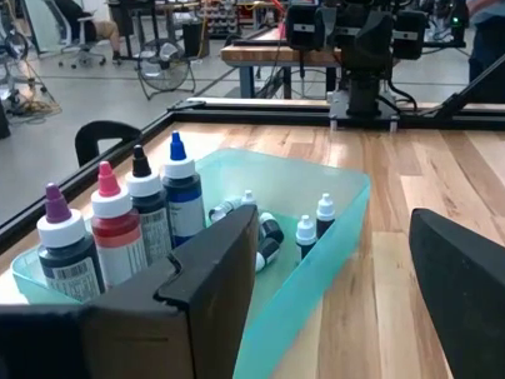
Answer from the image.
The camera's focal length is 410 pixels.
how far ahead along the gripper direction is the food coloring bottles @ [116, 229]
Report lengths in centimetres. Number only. 16.7
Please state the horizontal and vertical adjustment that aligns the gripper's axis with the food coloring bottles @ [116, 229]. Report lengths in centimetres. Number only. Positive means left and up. [15.1, -9.7]
